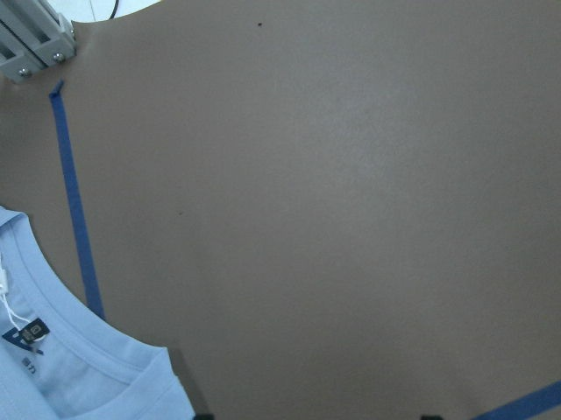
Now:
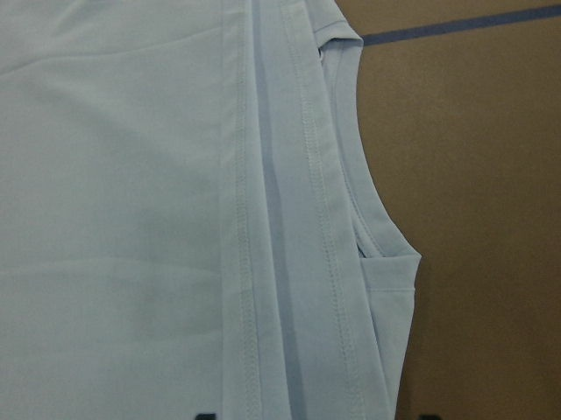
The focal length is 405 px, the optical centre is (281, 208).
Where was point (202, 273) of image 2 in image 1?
out of view
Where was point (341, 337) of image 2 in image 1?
out of view
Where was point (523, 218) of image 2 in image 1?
out of view
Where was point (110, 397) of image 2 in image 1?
out of view
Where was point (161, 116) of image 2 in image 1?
out of view
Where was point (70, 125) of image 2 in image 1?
out of view
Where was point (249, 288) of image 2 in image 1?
out of view
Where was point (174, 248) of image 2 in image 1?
out of view
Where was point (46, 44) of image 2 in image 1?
out of view
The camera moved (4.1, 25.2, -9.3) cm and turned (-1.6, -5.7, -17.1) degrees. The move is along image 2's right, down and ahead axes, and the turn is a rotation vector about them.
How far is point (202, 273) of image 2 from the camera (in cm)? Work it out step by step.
Match in image 1: out of view, so can't triangulate
Depth ≈ 24.3 cm
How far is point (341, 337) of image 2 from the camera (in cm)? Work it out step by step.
Match in image 1: out of view, so can't triangulate
Depth ≈ 21.6 cm
